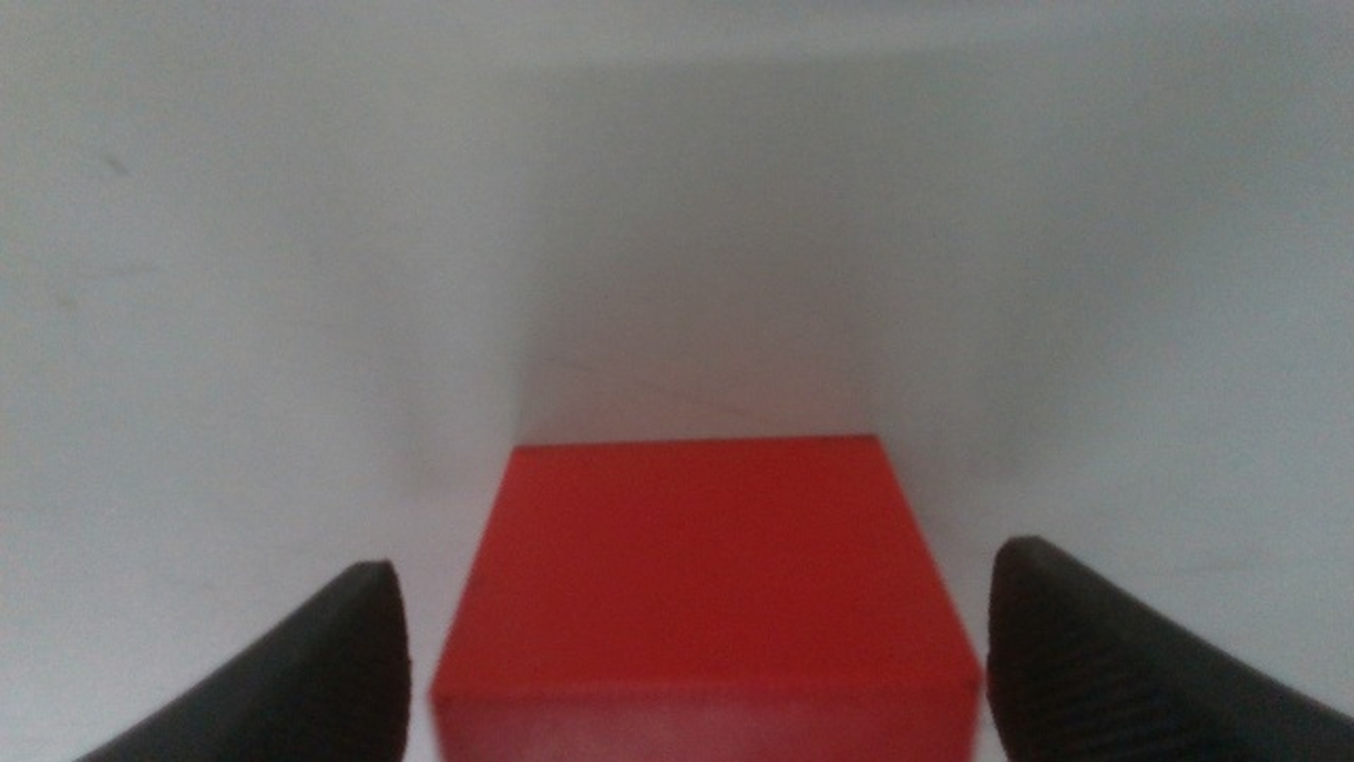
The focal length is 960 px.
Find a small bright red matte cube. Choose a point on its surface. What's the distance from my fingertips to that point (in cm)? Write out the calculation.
Where the fingertips would meet: pixel (708, 631), depth ≈ 11.9 cm
Small bright red matte cube: pixel (707, 621), depth ≈ 10.9 cm
Forward = object depth − fingertip depth = 10.9 − 11.9 = -1.0 cm
Right of the fingertips ≈ 0.0 cm
Down from the fingertips ≈ -0.4 cm
Distance = √(forward² + right² + down²) = √((-1.0)² + 0.0² + (-0.4)²) = 1.1 cm
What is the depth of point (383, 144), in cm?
12.2
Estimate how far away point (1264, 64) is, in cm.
13.5
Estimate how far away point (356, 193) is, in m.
0.124
